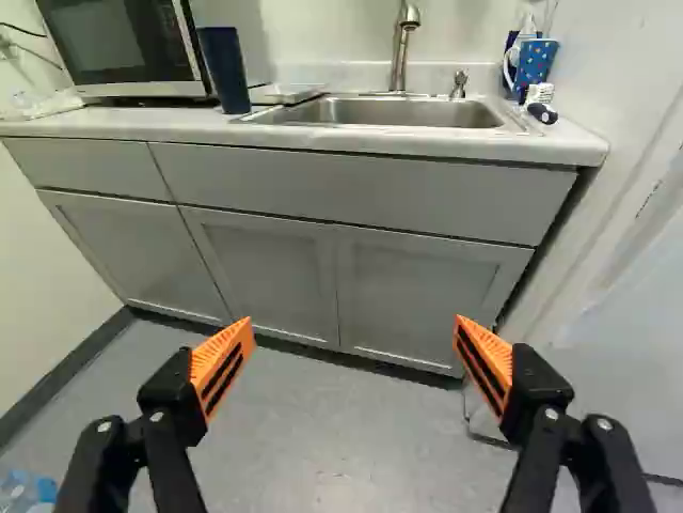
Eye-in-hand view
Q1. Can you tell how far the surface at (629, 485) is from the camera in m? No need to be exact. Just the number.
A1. 0.08

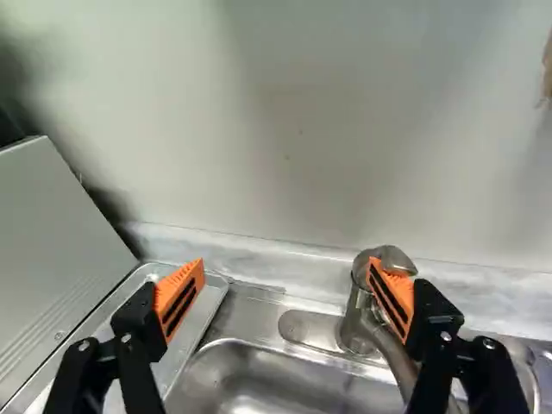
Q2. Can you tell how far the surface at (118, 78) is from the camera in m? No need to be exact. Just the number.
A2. 0.29

